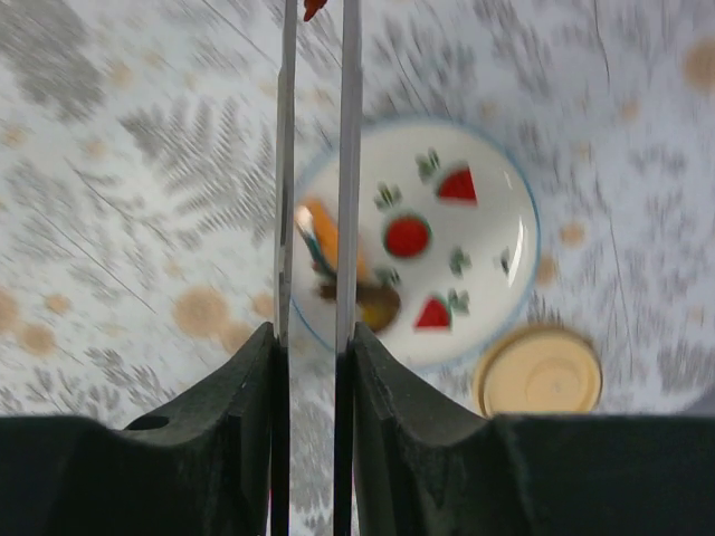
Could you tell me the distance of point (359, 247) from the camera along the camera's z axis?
0.391m

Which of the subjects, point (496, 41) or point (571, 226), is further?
point (571, 226)

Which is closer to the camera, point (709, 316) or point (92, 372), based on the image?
point (92, 372)

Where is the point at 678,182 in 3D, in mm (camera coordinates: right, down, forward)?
(267, -71, 425)

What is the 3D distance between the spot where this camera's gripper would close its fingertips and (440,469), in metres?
0.104

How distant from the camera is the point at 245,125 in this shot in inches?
14.51

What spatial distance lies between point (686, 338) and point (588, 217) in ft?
0.507

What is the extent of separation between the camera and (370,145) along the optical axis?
373 mm

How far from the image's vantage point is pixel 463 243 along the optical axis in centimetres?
40.4

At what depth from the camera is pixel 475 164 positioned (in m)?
0.388

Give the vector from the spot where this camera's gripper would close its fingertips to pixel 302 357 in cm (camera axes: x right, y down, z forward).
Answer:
(-3.5, 5.8, 26.9)

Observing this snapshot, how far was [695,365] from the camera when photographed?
0.468 metres

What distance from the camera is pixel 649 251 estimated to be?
1.431 ft

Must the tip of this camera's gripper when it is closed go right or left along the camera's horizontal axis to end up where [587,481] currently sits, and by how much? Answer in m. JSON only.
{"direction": "right", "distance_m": 0.028}

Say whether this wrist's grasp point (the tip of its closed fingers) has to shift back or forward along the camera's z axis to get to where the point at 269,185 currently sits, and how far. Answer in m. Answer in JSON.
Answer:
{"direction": "forward", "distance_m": 0.232}

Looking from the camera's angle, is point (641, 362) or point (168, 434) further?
point (641, 362)

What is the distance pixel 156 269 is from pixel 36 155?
126mm

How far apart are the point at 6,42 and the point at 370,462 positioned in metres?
0.410

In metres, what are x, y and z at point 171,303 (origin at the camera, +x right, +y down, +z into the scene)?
(-0.156, 0.029, 0.392)

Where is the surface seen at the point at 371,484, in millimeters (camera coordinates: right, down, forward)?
(2, 39, 87)

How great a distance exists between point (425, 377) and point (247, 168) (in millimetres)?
237

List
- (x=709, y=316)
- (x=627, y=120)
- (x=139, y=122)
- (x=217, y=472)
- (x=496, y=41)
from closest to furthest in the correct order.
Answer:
1. (x=217, y=472)
2. (x=139, y=122)
3. (x=496, y=41)
4. (x=627, y=120)
5. (x=709, y=316)

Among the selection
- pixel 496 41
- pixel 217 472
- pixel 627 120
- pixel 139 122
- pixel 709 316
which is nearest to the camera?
pixel 217 472

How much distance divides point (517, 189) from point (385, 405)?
0.344 m

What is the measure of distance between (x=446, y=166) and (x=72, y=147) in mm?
291

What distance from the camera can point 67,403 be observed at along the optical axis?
1.309ft

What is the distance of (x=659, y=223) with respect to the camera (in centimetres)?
43.1
